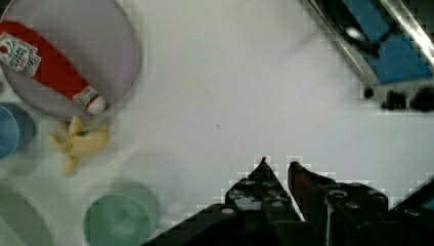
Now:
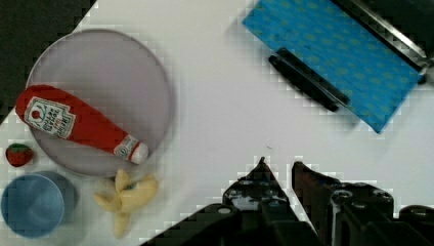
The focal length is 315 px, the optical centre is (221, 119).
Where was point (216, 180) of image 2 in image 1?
hidden
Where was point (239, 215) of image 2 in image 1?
on the gripper
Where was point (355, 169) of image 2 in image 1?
hidden
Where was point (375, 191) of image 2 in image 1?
on the gripper
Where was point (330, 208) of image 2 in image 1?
on the gripper
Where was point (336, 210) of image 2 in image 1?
on the gripper
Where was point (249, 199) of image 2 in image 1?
on the gripper
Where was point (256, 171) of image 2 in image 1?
on the gripper
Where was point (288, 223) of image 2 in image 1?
on the gripper
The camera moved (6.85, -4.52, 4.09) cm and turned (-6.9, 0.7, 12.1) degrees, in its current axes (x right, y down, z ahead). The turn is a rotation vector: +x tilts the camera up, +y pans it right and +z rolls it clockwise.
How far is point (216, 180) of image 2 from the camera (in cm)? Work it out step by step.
In image 1: hidden, so can't triangulate
Estimated depth: about 54.7 cm
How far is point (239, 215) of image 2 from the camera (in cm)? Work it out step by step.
In image 1: it moves with the camera, so can't triangulate
Estimated depth: about 10.9 cm
